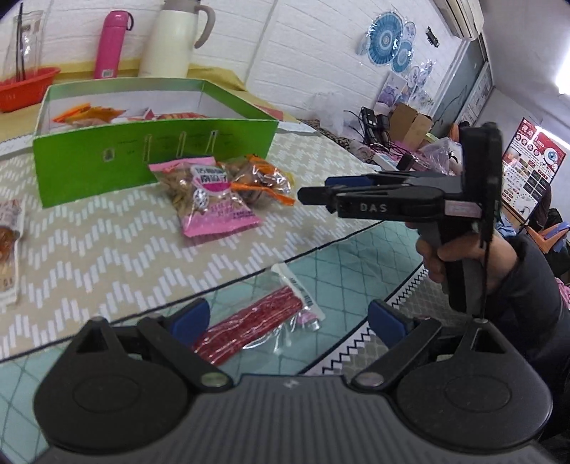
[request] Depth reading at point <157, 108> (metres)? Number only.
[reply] 0.359
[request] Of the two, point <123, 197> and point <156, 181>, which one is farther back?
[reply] point <156, 181>
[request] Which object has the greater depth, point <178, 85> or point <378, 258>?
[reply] point <178, 85>
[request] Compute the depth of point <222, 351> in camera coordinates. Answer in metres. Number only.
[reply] 0.137
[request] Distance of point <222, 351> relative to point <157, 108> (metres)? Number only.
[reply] 0.400
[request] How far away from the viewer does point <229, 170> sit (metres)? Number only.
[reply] 0.241
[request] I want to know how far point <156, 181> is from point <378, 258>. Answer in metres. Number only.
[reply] 0.253
